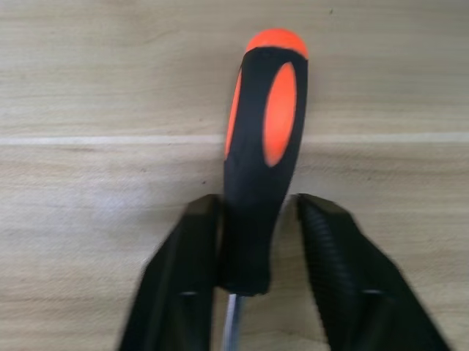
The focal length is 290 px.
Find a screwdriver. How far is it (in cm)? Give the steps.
Pixel: (266, 121)
Edges: (224, 185), (285, 194)
Apparent span = √((285 − 224)² + (194 − 185)²) = 62 px
Physical span ≈ 2.1 cm
Distance from the camera = focal length × physical span / apparent span = 290 × 2.1 / 62 = 9.8 cm
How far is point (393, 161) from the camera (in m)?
0.11
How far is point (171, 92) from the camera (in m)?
0.11
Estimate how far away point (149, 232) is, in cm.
10.5
